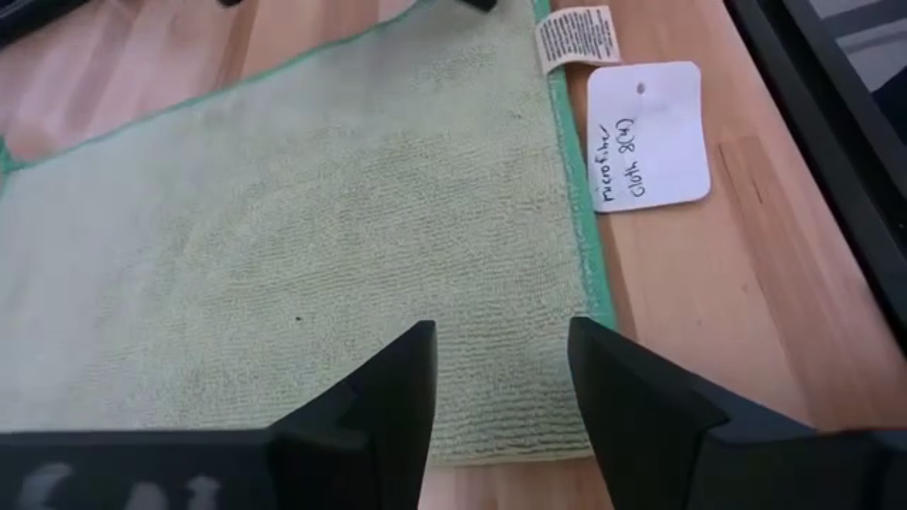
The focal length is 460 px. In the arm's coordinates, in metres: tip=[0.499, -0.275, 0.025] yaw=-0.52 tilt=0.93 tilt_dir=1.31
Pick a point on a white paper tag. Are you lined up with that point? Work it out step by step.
White paper tag: pixel (646, 160)
Going straight down, the gripper lands at: (521, 368)
Offset right in the picture ≈ 0.045 m
Offset up in the picture ≈ 0.058 m
Picture right, in the arm's axes = (cos(yaw), sin(yaw)) = (cos(-0.52), sin(-0.52)) = (0.868, -0.497)
Picture up, in the arm's axes = (-sin(yaw), cos(yaw)) = (0.497, 0.868)
Move = offset right × picture right + offset up × picture up = 0.045 × (0.868, -0.497) + 0.058 × (0.497, 0.868) = (0.068, 0.028) m
Goal = tip + move = (0.499, -0.275) + (0.068, 0.028) = (0.567, -0.247) m
Distance to move = √(0.068² + 0.028²) = 0.074 m
Lined up (within 0.02 m)? 0.074 ≥ 0.02, so no
